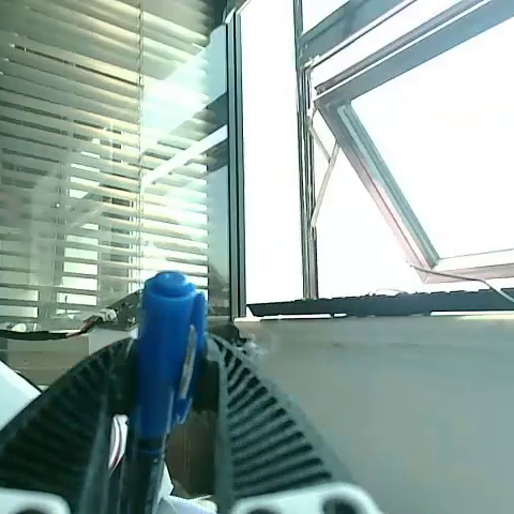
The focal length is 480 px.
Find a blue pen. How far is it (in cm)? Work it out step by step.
Location: (170, 343)
Endpoints: (136, 391), (192, 396)
Size in pixels = sqrt((192 - 136)**2 + (396 - 391)**2) = 56 px
Real size ~ 1.4 cm
Depth = focal length * real size / size in pixels = 480 * 1.4 / 56 = 12.0 cm
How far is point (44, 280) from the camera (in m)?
0.72
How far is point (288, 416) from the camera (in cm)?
9.8
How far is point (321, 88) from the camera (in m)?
0.96
